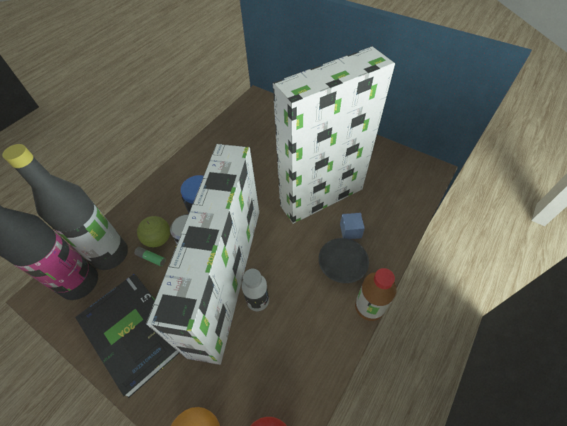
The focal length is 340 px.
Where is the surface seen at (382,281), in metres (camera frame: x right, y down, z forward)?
(0.154, 0.106, 0.532)

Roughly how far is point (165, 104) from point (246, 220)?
160.8cm

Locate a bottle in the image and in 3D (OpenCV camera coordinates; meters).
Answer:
[69, 211], at (-0.346, -0.002, 0.555)

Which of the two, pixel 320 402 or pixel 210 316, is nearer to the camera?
pixel 210 316

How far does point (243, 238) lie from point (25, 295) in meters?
0.45

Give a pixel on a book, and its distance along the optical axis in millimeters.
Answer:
(126,335), 606 millimeters

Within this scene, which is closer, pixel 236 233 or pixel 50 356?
pixel 236 233

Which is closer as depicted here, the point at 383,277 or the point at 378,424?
the point at 383,277

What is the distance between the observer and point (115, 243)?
26.69 inches

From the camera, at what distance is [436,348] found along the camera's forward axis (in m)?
1.20

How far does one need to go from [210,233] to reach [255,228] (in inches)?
9.79

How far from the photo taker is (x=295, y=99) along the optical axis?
498 mm

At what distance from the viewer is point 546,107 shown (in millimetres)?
1895

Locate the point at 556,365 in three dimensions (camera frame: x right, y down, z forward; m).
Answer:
(0.537, 0.300, 0.676)

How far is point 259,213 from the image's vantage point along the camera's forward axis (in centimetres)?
77.4

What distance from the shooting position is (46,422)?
109.9 cm

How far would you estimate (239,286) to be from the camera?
670mm

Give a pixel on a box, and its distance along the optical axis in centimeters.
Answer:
[328, 129], 57.9 centimeters

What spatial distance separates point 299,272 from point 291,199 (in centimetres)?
14.6

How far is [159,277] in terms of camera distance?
692 mm
